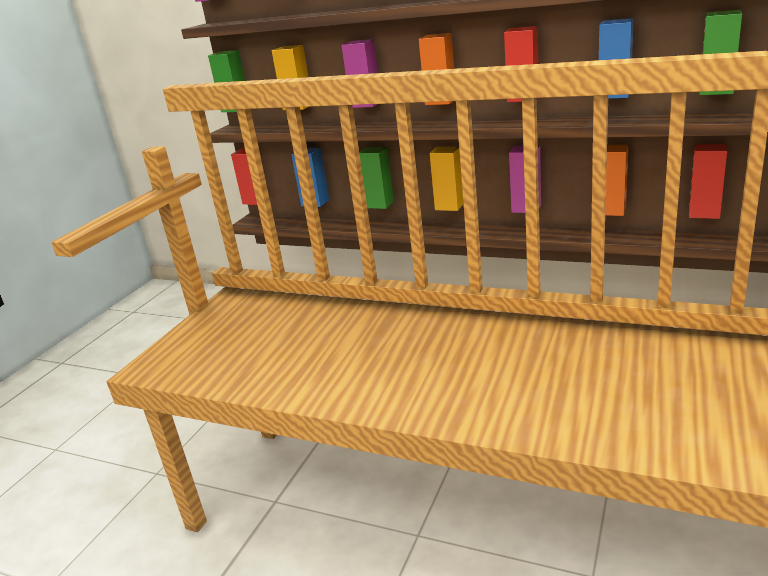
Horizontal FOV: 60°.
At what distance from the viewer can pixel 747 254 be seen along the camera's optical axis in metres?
1.59

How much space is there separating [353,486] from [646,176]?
55.71 inches

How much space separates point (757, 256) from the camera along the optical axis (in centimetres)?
209.2

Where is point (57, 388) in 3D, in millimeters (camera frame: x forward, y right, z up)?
(2998, -1459, -449)

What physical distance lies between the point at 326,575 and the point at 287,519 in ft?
0.88

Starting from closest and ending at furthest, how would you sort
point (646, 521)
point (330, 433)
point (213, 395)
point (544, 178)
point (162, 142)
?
point (330, 433) → point (213, 395) → point (646, 521) → point (544, 178) → point (162, 142)

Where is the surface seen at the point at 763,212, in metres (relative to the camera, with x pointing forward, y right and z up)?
(2.143, 1.212, 0.241)

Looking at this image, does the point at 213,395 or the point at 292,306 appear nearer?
the point at 213,395

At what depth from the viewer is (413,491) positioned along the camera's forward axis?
216.3 cm

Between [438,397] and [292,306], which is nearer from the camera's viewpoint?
[438,397]

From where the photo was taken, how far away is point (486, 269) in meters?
3.10

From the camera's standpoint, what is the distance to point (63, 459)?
99.91 inches

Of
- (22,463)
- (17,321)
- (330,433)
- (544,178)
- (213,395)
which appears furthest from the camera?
(17,321)

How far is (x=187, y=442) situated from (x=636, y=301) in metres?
1.69

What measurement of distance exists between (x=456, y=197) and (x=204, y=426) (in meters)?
1.31

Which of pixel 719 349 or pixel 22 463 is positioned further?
pixel 22 463

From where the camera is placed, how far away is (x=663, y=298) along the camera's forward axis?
5.654 feet

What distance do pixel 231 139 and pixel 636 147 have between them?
1.51 m

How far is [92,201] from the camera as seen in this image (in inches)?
138.34

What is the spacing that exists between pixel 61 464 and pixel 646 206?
90.95 inches

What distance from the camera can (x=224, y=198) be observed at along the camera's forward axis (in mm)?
2164

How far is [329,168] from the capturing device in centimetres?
269.6

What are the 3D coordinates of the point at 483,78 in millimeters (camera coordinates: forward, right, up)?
(1631, 242, 509)
